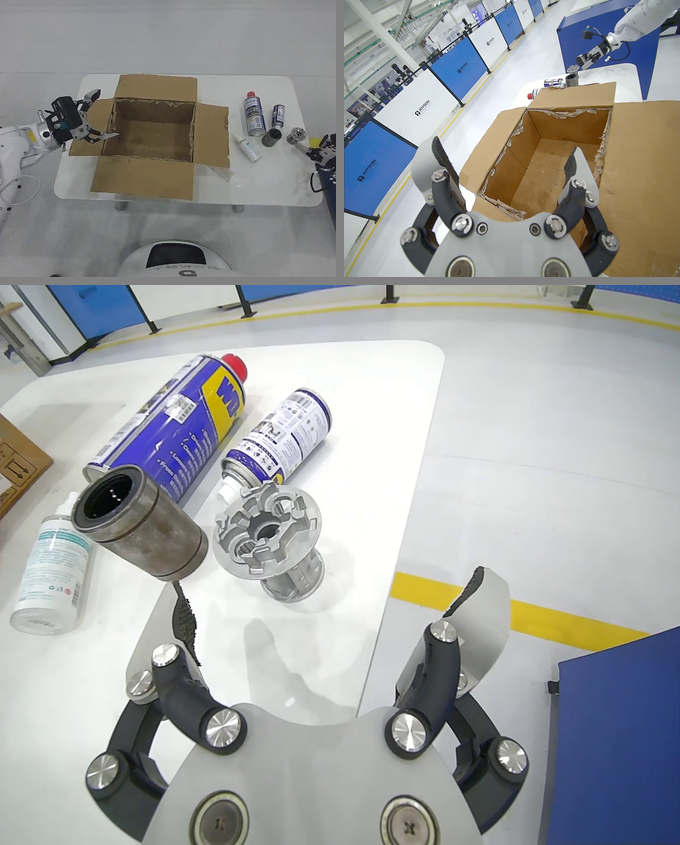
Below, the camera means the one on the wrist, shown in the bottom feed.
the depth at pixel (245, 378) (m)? It's roughly 0.28 metres from the lens.
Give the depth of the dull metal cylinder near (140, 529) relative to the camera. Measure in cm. Maybe 15 centimetres.
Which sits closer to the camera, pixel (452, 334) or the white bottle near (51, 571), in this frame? The white bottle near (51, 571) is closer to the camera.
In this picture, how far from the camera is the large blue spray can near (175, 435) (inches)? That's 8 inches.
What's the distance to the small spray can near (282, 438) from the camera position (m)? It's 0.19 metres away.
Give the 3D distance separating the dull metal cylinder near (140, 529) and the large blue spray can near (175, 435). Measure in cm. They're about 10 centimetres apart.
